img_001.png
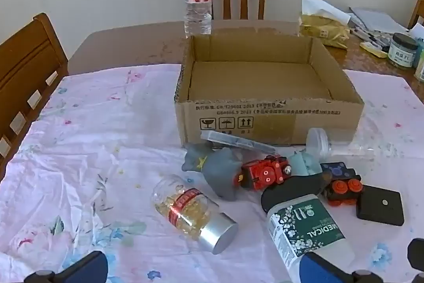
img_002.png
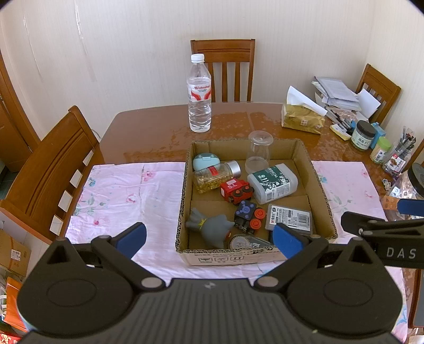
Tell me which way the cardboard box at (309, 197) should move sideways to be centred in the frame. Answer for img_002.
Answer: left
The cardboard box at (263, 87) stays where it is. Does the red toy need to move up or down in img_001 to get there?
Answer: up
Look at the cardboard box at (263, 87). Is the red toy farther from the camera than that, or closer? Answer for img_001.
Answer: closer
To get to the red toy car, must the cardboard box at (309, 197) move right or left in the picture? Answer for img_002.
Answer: left
